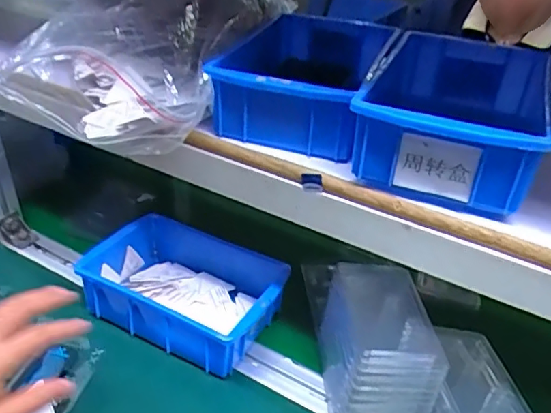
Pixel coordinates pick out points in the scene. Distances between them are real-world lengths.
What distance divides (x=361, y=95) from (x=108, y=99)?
245 millimetres

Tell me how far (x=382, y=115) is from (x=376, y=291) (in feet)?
0.70

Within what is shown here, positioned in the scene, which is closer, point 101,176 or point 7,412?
point 7,412

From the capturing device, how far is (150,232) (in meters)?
0.65

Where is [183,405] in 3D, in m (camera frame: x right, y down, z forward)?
(-0.087, 0.188, 0.504)

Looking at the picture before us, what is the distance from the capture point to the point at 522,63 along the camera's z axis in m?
0.48

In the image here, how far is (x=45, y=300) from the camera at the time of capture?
1.485 ft

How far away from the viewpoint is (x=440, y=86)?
1.694ft

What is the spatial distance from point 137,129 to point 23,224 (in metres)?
0.34

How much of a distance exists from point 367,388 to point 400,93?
0.28 meters

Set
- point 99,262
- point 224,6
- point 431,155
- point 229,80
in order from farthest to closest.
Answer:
point 99,262 → point 224,6 → point 229,80 → point 431,155

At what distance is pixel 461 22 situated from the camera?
3.078ft

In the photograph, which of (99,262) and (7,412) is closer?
(7,412)

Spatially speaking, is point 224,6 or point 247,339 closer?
point 224,6

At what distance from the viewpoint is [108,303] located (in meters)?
0.56

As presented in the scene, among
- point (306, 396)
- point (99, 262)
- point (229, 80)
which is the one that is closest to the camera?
point (229, 80)

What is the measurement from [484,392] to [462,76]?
28.6 cm

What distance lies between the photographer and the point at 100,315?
57.9 centimetres

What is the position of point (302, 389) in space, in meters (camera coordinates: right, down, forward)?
(0.027, 0.182, 0.534)

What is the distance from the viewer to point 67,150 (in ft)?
2.58

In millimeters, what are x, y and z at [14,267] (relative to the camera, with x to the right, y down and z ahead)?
(-327, 76, 661)

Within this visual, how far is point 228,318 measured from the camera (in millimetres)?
585

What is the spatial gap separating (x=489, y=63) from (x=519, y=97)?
0.04 m
